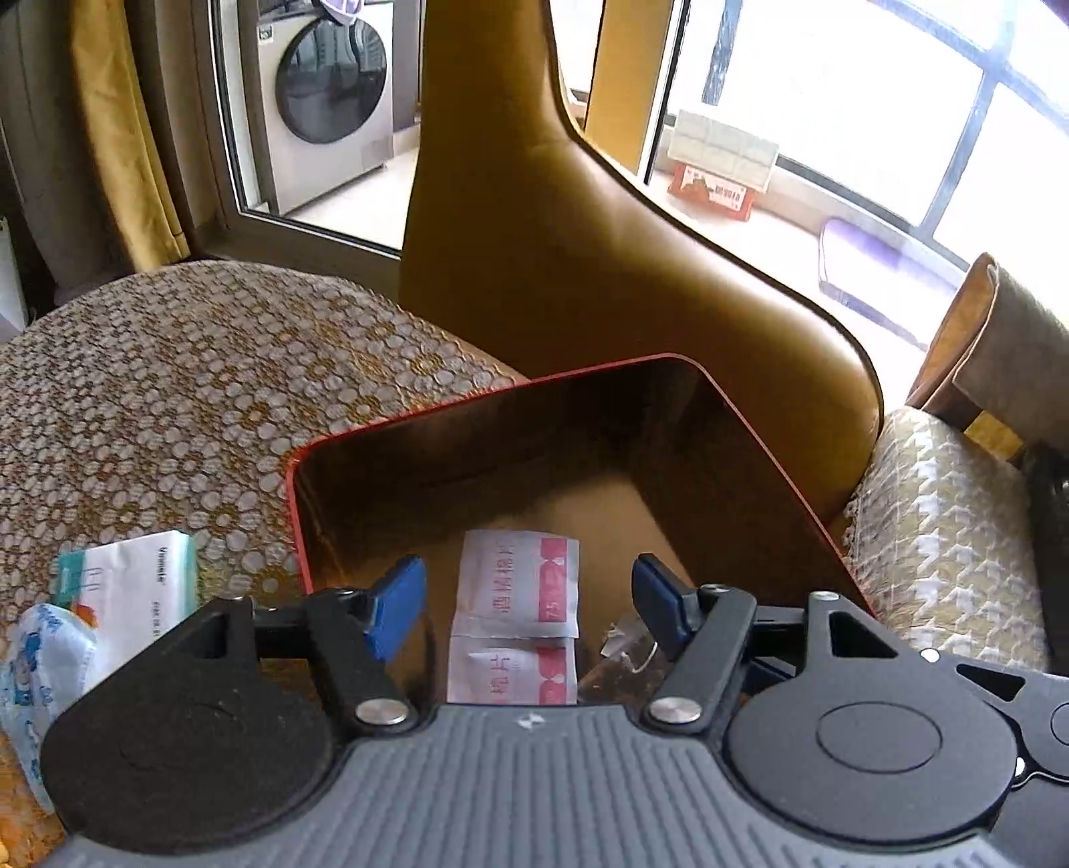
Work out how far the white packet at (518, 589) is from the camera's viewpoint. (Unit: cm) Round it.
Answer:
Maybe 19 centimetres.
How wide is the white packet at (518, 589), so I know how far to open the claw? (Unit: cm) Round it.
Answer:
roughly 5 centimetres
